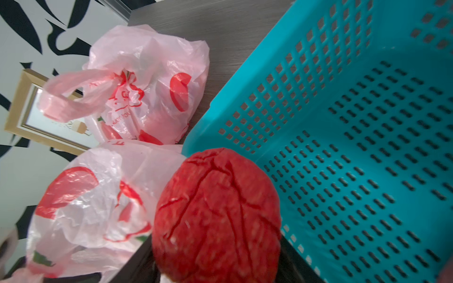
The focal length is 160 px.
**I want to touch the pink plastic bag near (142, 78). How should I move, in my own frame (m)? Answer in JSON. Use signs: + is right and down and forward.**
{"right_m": -0.100, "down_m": -0.066, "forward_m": 0.152}

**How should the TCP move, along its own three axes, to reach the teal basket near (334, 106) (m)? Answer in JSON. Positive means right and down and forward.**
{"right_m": 0.130, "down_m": -0.041, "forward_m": 0.117}

